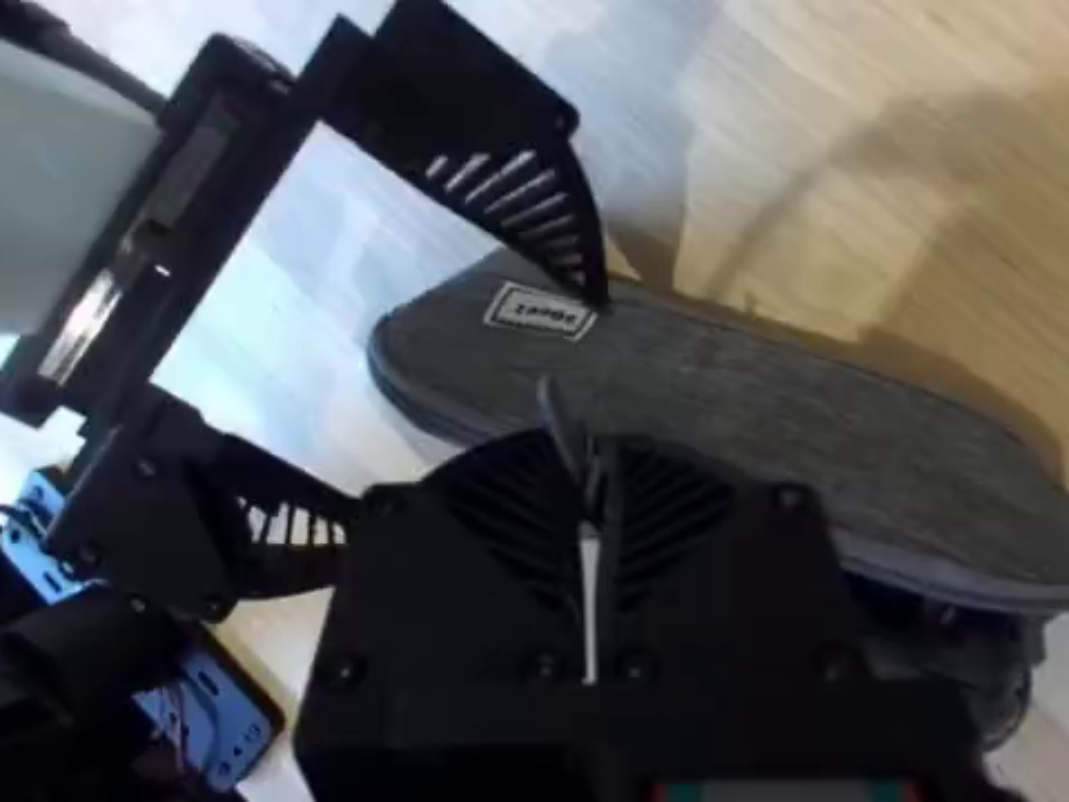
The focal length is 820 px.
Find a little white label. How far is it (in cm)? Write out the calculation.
Pixel: (524, 308)
Opposite edges: (494, 302), (592, 320)
Size in pixels = sqrt((592 - 494)^2 + (320 - 302)^2) = 100 px
True size ≈ 3.5 cm
Depth = focal length * true size / size in pixels = 820 * 3.5 / 100 = 28.7 cm
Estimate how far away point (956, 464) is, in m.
0.23
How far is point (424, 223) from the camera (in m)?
0.34
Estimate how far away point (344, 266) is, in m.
0.36
